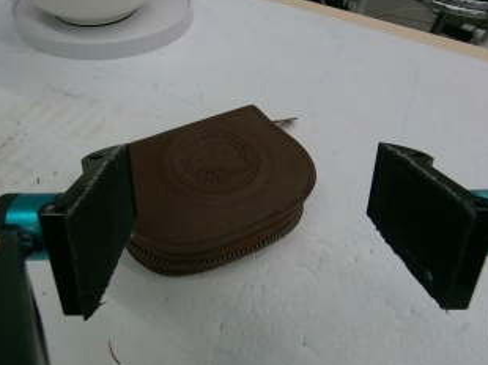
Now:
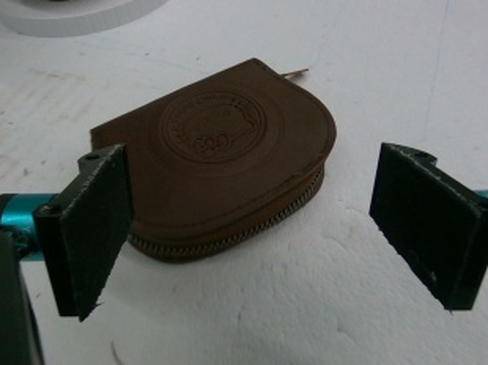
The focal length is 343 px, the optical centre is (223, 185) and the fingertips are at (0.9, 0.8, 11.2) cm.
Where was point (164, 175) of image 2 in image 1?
[169, 199]
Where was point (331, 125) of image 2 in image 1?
[312, 171]
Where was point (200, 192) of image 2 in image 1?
[199, 217]
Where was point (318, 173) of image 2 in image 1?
[298, 211]
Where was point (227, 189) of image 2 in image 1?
[222, 217]
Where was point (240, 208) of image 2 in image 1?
[232, 233]
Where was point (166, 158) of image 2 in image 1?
[171, 184]
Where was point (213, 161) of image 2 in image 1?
[212, 191]
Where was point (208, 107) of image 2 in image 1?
[211, 144]
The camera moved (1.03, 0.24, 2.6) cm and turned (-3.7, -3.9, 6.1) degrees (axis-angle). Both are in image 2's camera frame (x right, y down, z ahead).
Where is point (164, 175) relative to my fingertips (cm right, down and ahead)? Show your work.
In image 1: (169, 199)
Lens distortion: small
Without the rotation = (169, 199) rotated by (3.7, 3.9, -6.1) degrees = (193, 181)
Parallax in x = 193 − 164 = 29 px
Pixels from centre = 193 − 223 = -30 px
Depth = (focal length × move right − pixels from centre × move ahead) / parallax = (343 × 1.03 − (-30) × 2.6) / 29 = (353.29 − (-78)) / 29 = 431.29 / 29 = 14.9 cm
Right of the camera = (x − centre x) × depth / focal length = (164 − 223) × 14.9 / 343 = -2.6 cm
Down from the camera = (y − centre y) × depth / focal length = (175 − 185) × 14.9 / 343 = -0.4 cm
Offset = (right, down, depth) − fingertips = (-2.6, -0.4, 14.9) − (0.9, 0.8, 11.2) = (-3.5, -1.2, 3.7) cm
Between the fingers? no
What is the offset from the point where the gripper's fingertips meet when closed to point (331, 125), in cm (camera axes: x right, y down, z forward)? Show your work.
In image 1: (312, 171)
Lens distortion: small, but the point shifts too little to triangulate reliably
Depth by eye ≈ 15.8 cm
Right of the camera = (x − centre x) × depth / focal length = (331 − 223) × 15.8 / 343 = 5.0 cm
Down from the camera = (y − centre y) × depth / focal length = (125 − 185) × 15.8 / 343 = -2.8 cm
Offset = (right, down, depth) − fingertips = (5.0, -2.8, 15.8) − (0.9, 0.8, 11.2) = (4.1, -3.6, 4.6) cm
Between the fingers? no
